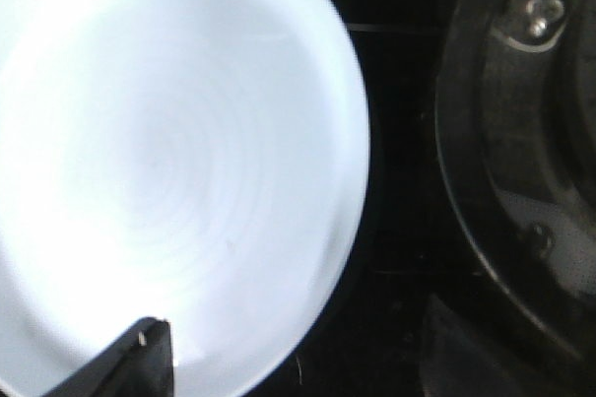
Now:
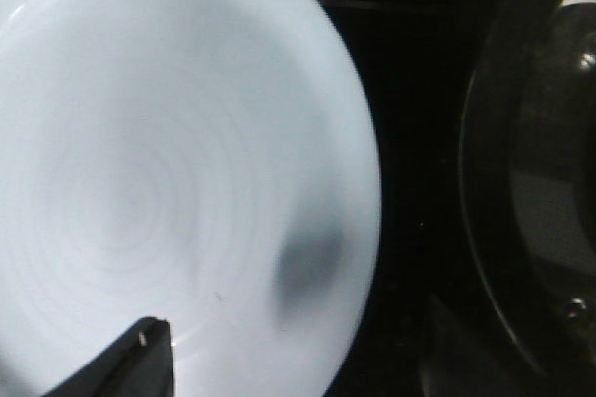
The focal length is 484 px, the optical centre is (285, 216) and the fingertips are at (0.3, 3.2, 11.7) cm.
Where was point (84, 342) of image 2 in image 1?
[106, 291]
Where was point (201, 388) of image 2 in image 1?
[212, 326]
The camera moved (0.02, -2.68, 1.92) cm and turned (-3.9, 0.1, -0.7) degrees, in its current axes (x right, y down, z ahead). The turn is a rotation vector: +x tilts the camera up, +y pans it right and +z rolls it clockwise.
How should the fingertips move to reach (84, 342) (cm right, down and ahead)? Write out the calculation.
Match in image 1: (106, 291)
Lens distortion: small
With the camera's turn undone = (106, 291) rotated by (3.9, -0.1, 0.7) degrees = (106, 255)
Shift in y = 255 − 342 = -87 px
Pixels from centre = 255 − 216 = 39 px
Depth = (focal length × move down − pixels from centre × move ahead) ÷ shift = (484 × (-2.68) − 39 × 1.92) ÷ (-87) = (-1297.12 − 74.88) ÷ (-87) = -1372 ÷ (-87) = 15.8 cm
Right of the camera = (x − centre x) × depth ÷ focal length = (84 − 285) × 15.8 ÷ 484 = -6.6 cm
Down from the camera = (y − centre y) × depth ÷ focal length = (342 − 216) × 15.8 ÷ 484 = 4.1 cm
From the fingertips = (right, down, depth) − fingertips = (-6.6, 4.1, 15.8) − (0.3, 3.2, 11.7) = (-6.9, 0.9, 4.1) cm
Between the fingers? no
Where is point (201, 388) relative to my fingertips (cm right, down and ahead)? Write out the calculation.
Match in image 1: (212, 326)
Lens distortion: small
With the camera's turn undone = (212, 326) rotated by (3.9, -0.1, 0.7) degrees = (211, 291)
Shift in y = 291 − 388 = -97 px
Pixels from centre = 291 − 216 = 75 px
Depth = (focal length × move down − pixels from centre × move ahead) ÷ shift = (484 × (-2.68) − 75 × 1.92) ÷ (-97) = (-1297.12 − 144) ÷ (-97) = -1441.12 ÷ (-97) = 14.9 cm
Right of the camera = (x − centre x) × depth ÷ focal length = (201 − 285) × 14.9 ÷ 484 = -2.6 cm
Down from the camera = (y − centre y) × depth ÷ focal length = (388 − 216) × 14.9 ÷ 484 = 5.3 cm
From the fingertips = (right, down, depth) − fingertips = (-2.6, 5.3, 14.9) − (0.3, 3.2, 11.7) = (-2.9, 2.1, 3.2) cm
Between the fingers? no
